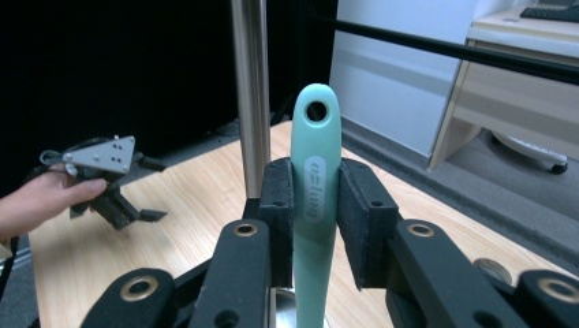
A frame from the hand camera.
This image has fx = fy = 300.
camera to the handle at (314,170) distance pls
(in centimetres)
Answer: 9.9cm
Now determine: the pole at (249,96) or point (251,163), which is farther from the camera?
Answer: point (251,163)
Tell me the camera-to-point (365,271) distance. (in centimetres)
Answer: 7.9cm
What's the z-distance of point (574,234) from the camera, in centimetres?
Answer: 126.4cm
